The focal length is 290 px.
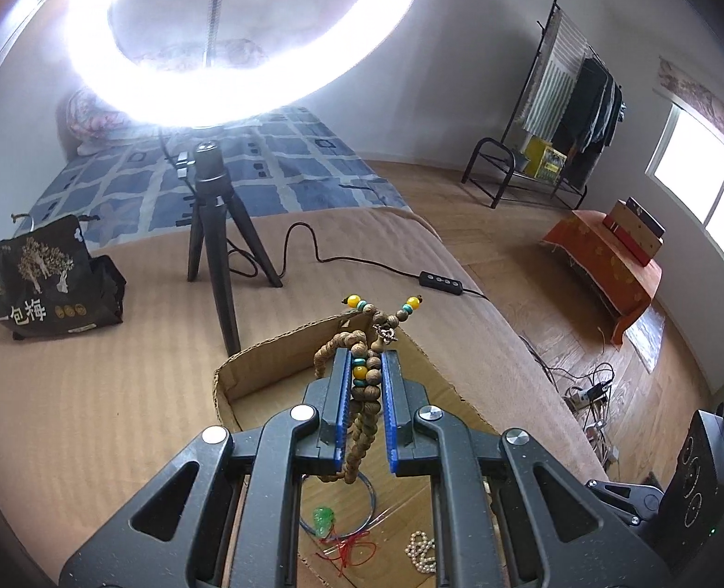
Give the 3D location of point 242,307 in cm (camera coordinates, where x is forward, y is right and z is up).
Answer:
(31.6, -14.0, -1.6)

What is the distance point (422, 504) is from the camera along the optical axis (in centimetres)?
20.0

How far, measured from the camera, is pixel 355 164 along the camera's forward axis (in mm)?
730

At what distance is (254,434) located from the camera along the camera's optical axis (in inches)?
2.84

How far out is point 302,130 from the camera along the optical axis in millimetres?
881

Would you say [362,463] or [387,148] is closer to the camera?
[362,463]

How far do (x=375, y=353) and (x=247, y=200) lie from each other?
0.476 metres

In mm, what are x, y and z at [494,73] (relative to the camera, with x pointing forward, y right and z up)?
(1363, 916, 1510)

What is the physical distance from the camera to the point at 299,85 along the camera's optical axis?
0.150 m

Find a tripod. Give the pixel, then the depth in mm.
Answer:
[214,215], 211 mm

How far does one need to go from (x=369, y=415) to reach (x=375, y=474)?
0.155 m

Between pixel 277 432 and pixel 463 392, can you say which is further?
pixel 463 392

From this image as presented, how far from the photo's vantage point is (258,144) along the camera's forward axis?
703 millimetres

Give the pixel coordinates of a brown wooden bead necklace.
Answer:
(363, 391)

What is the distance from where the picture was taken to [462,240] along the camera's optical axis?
121.1 centimetres

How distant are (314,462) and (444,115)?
1.996 metres

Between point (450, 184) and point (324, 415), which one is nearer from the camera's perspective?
point (324, 415)

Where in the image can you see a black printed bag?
(44, 284)

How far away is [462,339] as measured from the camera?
36.0 centimetres

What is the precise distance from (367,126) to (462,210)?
733 mm
